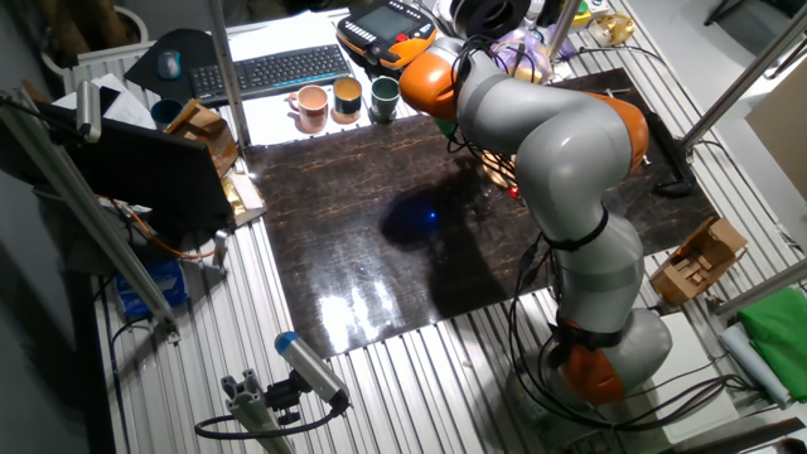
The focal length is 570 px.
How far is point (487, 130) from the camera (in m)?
0.967
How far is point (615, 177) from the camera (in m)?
0.841
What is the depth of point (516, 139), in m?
0.961
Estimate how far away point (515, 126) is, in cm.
94.8
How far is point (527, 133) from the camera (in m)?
0.951
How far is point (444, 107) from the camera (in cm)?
113.5
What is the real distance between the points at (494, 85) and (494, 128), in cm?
7.7
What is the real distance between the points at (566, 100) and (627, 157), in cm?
14.2
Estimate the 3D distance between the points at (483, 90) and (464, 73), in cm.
16.1
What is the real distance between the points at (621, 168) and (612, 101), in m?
0.113
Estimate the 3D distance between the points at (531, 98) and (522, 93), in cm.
1.9
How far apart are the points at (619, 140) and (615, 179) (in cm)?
6.1
